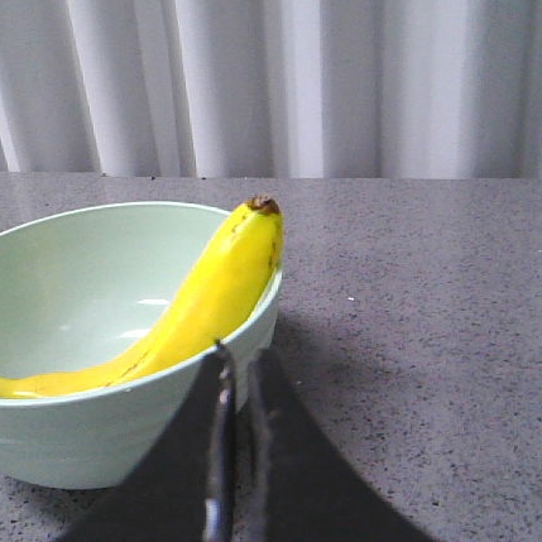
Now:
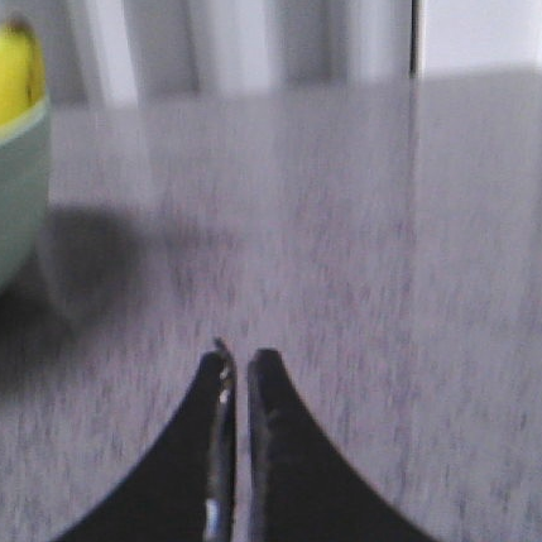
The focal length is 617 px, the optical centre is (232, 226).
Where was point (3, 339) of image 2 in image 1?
hidden
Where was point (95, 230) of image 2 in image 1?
[291, 343]
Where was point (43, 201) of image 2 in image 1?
hidden
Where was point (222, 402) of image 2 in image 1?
on the gripper
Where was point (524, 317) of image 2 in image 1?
out of view
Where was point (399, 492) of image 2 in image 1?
out of view
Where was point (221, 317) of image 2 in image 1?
[411, 476]
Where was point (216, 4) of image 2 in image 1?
[411, 99]
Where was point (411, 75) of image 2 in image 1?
out of view
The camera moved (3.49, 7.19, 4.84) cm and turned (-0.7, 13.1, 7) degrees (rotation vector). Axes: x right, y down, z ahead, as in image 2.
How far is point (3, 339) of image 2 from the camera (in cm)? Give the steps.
Same point in image 1: hidden, so can't triangulate
Estimated depth ≈ 27.3 cm
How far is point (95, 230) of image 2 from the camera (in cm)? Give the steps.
Same point in image 1: (291, 343)
Lens distortion: small
Corrected for the turn = (291, 343) rotated by (0.7, -13.1, -7) degrees = (163, 336)
Shift in y = 336 − 230 = 106 px
Pixels from centre = 336 − 226 = 110 px
Depth = (focal length × move down − pixels from centre × move ahead) ÷ shift = (617 × 7.19 − 110 × 4.84) ÷ 106 = (4436.23 − 532.4) ÷ 106 = 3903.83 ÷ 106 = 36.8 cm
